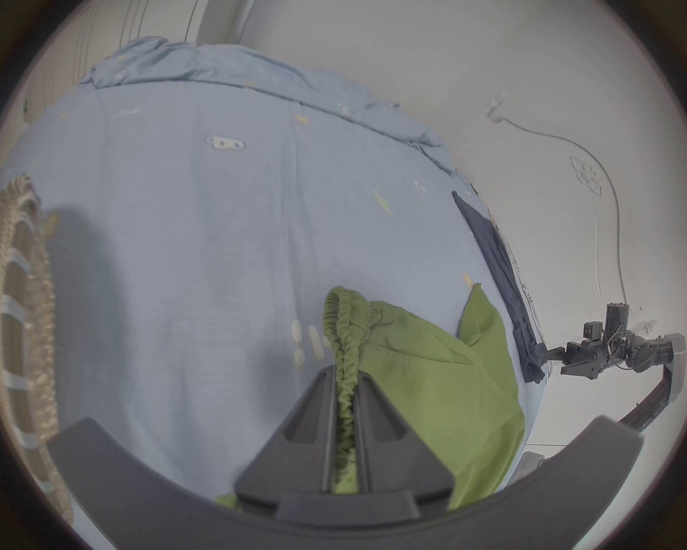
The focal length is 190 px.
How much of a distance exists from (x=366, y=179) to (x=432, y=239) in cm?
15.3

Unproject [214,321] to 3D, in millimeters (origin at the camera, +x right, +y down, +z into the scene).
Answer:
(-89, 32, 109)

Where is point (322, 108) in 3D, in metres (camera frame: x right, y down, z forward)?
(-0.055, -0.411, 0.359)

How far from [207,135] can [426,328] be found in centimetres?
35.6

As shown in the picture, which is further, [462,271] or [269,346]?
[462,271]

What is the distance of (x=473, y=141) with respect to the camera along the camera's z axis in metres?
0.834

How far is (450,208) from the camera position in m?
0.453

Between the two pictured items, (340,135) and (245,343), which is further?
(340,135)

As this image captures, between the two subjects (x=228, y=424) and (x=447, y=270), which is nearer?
(x=228, y=424)

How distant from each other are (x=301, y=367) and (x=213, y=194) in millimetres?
173

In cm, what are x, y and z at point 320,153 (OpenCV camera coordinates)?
(-3.8, -19.2, 25.8)

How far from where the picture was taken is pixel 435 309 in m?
0.228

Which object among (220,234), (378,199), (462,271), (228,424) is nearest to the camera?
(228,424)

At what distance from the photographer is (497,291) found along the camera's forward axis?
1.319 feet

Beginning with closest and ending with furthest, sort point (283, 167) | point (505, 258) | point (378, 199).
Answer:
point (283, 167) → point (378, 199) → point (505, 258)

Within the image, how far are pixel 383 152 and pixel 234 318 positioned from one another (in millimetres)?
458

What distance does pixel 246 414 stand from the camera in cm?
9.4

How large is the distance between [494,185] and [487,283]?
0.798 m

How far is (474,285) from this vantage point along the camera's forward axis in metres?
0.322

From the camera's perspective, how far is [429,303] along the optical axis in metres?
0.228

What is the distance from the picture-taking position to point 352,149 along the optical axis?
32.1 centimetres

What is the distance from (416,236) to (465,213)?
0.361 m

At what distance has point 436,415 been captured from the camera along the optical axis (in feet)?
0.485
